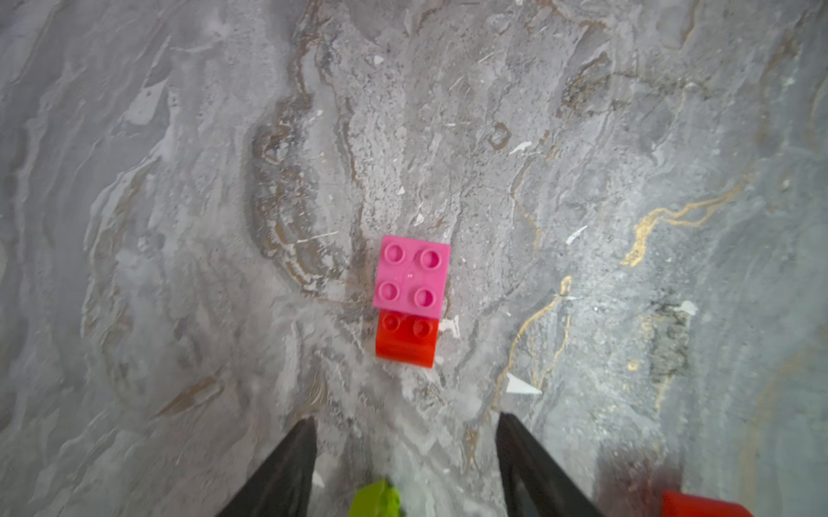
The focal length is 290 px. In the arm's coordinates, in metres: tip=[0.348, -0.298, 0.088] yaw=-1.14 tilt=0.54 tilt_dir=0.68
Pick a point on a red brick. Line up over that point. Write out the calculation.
Red brick: at (407, 343)
Going straight down, the gripper lands at: (425, 367)
Gap right in the picture ≈ -0.007 m
Gap up in the picture ≈ 0.016 m
Picture right, in the arm's axes = (cos(yaw), sin(yaw)) = (cos(-1.14), sin(-1.14)) = (0.418, -0.909)
Picture up, in the arm's axes = (-sin(yaw), cos(yaw)) = (0.909, 0.418)
Move = gap right · picture right + gap up · picture up = -0.007 · (0.418, -0.909) + 0.016 · (0.909, 0.418) = (0.012, 0.013) m
New position = tip + move = (0.348, -0.298) + (0.012, 0.013) = (0.360, -0.285) m
Distance to move = √(0.012² + 0.013²) = 0.018 m
Lined up before moving (within 0.02 m)? 0.018 < 0.02, so yes
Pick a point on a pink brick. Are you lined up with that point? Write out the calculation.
Pink brick: at (411, 272)
Going straight down, the gripper lands at: (425, 367)
Gap right in the picture ≈ -0.002 m
Gap up in the picture ≈ 0.048 m
Picture right, in the arm's axes = (cos(yaw), sin(yaw)) = (cos(-1.14), sin(-1.14)) = (0.418, -0.909)
Picture up, in the arm's axes = (-sin(yaw), cos(yaw)) = (0.909, 0.418)
Move = gap right · picture right + gap up · picture up = -0.002 · (0.418, -0.909) + 0.048 · (0.909, 0.418) = (0.043, 0.022) m
New position = tip + move = (0.348, -0.298) + (0.043, 0.022) = (0.391, -0.276) m
Distance to move = √(0.043² + 0.022²) = 0.048 m
Lined up (within 0.02 m)? 0.048 ≥ 0.02, so no
